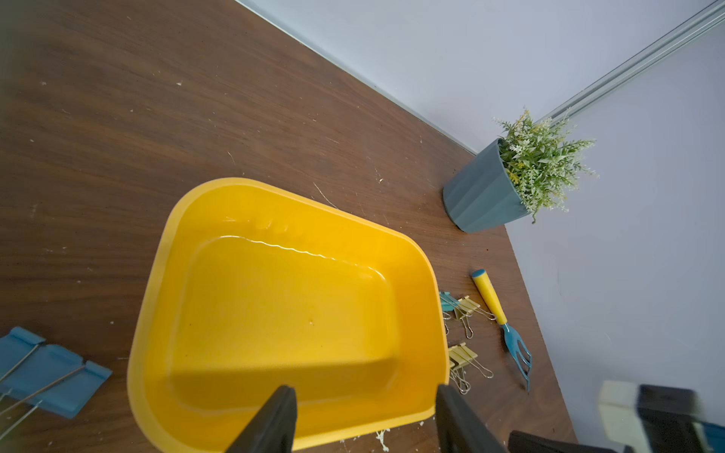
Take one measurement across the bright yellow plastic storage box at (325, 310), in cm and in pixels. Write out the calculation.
Physical size ≈ 24.9 cm
Edge pixels: (138, 318), (439, 306)
Size in pixels = √((439 − 138)² + (318 − 306)²) = 301 px
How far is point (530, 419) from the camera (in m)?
0.43
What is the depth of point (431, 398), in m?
0.23
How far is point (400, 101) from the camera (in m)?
0.53
